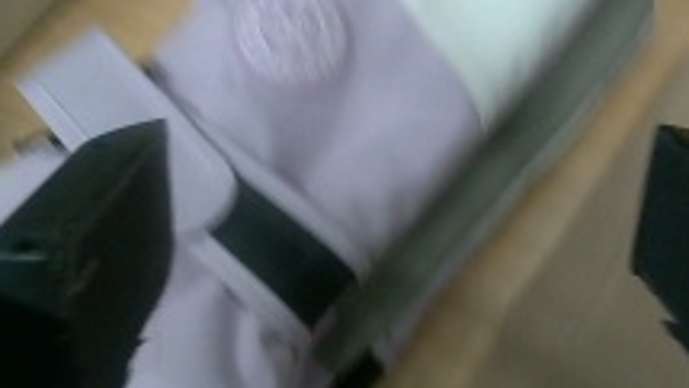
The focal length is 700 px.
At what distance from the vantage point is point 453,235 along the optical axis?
0.20 m

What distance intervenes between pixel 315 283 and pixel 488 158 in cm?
7.5

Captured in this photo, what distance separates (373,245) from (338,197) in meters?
0.01

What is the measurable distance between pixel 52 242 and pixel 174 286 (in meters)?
0.09

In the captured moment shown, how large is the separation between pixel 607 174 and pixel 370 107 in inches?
3.44

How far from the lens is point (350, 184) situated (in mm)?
164

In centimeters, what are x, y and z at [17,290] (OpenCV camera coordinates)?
(-3.1, 0.9, 6.7)

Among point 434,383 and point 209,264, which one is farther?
point 434,383

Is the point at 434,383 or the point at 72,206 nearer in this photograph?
the point at 72,206

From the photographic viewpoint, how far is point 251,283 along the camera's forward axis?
0.15 meters

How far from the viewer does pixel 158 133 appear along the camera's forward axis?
0.308ft

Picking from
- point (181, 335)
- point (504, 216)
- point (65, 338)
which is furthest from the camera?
point (504, 216)

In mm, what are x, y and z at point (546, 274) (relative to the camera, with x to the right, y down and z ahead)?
(58, 23, 205)

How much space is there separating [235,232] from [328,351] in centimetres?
4.5

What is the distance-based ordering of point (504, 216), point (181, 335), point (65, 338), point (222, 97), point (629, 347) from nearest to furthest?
point (65, 338) < point (181, 335) < point (222, 97) < point (629, 347) < point (504, 216)

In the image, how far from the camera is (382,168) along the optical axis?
0.17 m

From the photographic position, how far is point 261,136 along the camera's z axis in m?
0.17

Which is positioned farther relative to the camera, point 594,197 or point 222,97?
point 594,197

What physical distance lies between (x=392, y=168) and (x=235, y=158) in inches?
1.46

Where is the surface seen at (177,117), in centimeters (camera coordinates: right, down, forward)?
(-4.0, -1.9, 16.5)

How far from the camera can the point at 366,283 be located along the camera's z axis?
0.19 metres

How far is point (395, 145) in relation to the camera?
0.552 feet

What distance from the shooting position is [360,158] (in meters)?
0.17
